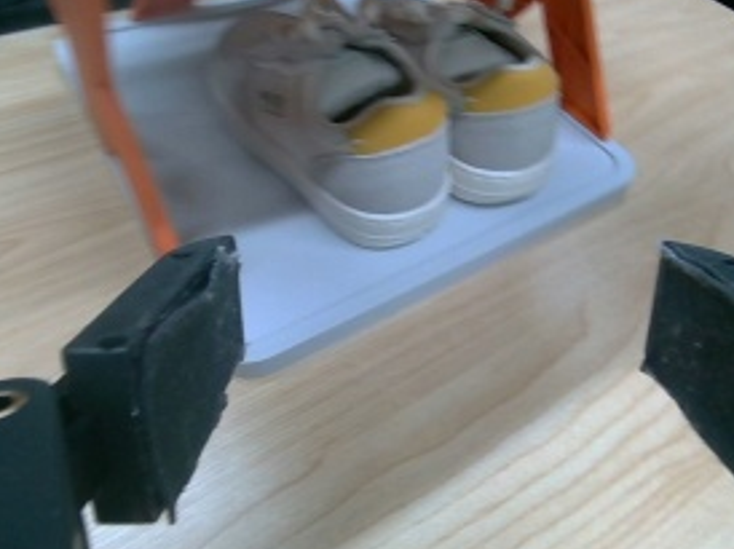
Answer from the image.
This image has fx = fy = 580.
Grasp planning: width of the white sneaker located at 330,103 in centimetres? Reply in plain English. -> The estimated width of the white sneaker located at 330,103 is 7.7 cm.
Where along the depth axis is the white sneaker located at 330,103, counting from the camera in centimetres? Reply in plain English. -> The white sneaker located at 330,103 lies at roughly 23.8 cm from the camera.
